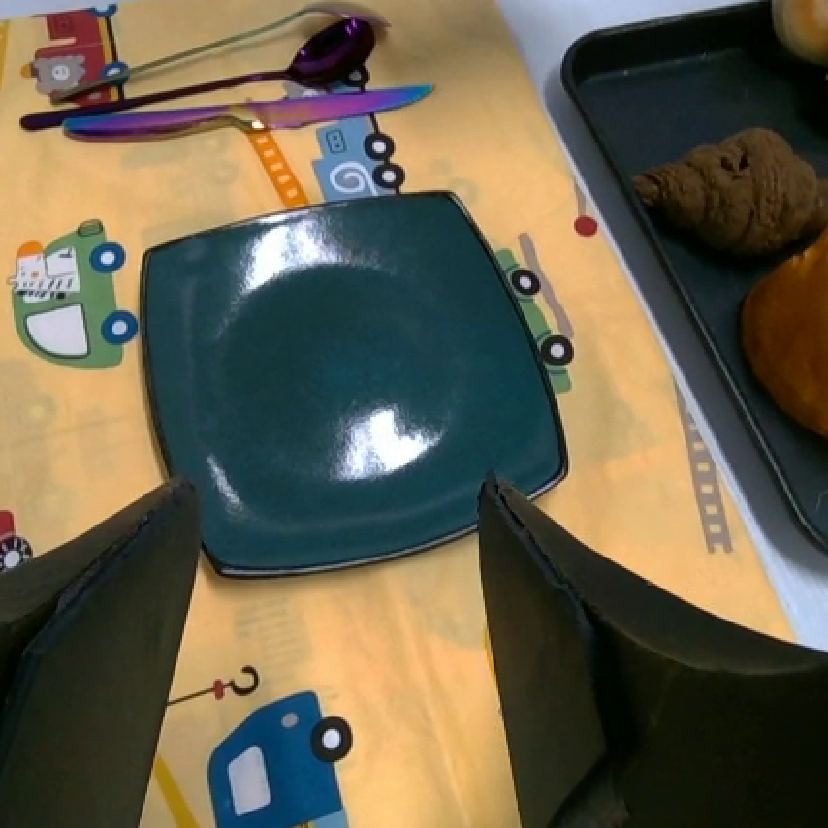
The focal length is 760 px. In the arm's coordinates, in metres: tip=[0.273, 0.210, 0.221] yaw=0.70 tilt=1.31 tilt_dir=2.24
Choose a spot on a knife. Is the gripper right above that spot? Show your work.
Knife: pixel (256, 115)
Going straight down, the gripper lands at: (307, 639)
Offset right in the image ~ -0.042 m
Offset up in the image ~ 0.293 m
Image right, in the arm's axes = (cos(yaw), sin(yaw)) = (cos(0.70), sin(0.70)) = (0.765, 0.644)
Image up, in the arm's axes = (-sin(yaw), cos(yaw)) = (-0.644, 0.765)
Move = offset right * image right + offset up * image up = -0.042 * (0.765, 0.644) + 0.293 * (-0.644, 0.765) = (-0.221, 0.197) m
Goal = tip + move = (0.273, 0.210) + (-0.221, 0.197) = (0.052, 0.407) m
Distance to move = sqrt((-0.221)**2 + 0.197**2) = 0.296 m
Lined up (within 0.02 m)? 0.296 >= 0.02, so no
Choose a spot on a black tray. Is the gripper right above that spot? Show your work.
Black tray: pixel (681, 94)
Going straight down, the gripper lands at: (307, 639)
Offset right in the image ~ 0.222 m
Offset up in the image ~ 0.335 m
Image right, in the arm's axes = (cos(yaw), sin(yaw)) = (cos(0.70), sin(0.70)) = (0.765, 0.644)
Image up, in the arm's axes = (-sin(yaw), cos(yaw)) = (-0.644, 0.765)
Move = offset right * image right + offset up * image up = 0.222 * (0.765, 0.644) + 0.335 * (-0.644, 0.765) = (-0.046, 0.399) m
Goal = tip + move = (0.273, 0.210) + (-0.046, 0.399) = (0.227, 0.609) m
Distance to move = sqrt((-0.046)**2 + 0.399**2) = 0.402 m
Lined up (within 0.02 m)? 0.402 >= 0.02, so no
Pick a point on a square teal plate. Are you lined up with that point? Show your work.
Square teal plate: pixel (342, 382)
Going straight down, the gripper lands at: (307, 639)
Offset right in the image ~ 0.011 m
Offset up in the image ~ 0.115 m
Image right, in the arm's axes = (cos(yaw), sin(yaw)) = (cos(0.70), sin(0.70)) = (0.765, 0.644)
Image up, in the arm's axes = (-sin(yaw), cos(yaw)) = (-0.644, 0.765)
Move = offset right * image right + offset up * image up = 0.011 * (0.765, 0.644) + 0.115 * (-0.644, 0.765) = (-0.066, 0.095) m
Goal = tip + move = (0.273, 0.210) + (-0.066, 0.095) = (0.207, 0.305) m
Distance to move = sqrt((-0.066)**2 + 0.095**2) = 0.116 m
Lined up (within 0.02 m)? 0.116 >= 0.02, so no
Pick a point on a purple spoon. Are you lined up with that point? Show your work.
Purple spoon: pixel (330, 55)
Going straight down, the gripper lands at: (307, 639)
Offset right in the image ~ -0.001 m
Offset up in the image ~ 0.328 m
Image right, in the arm's axes = (cos(yaw), sin(yaw)) = (cos(0.70), sin(0.70)) = (0.765, 0.644)
Image up, in the arm's axes = (-sin(yaw), cos(yaw)) = (-0.644, 0.765)
Move = offset right * image right + offset up * image up = -0.001 * (0.765, 0.644) + 0.328 * (-0.644, 0.765) = (-0.212, 0.250) m
Goal = tip + move = (0.273, 0.210) + (-0.212, 0.250) = (0.061, 0.460) m
Distance to move = sqrt((-0.212)**2 + 0.250**2) = 0.328 m
Lined up (within 0.02 m)? 0.328 >= 0.02, so no
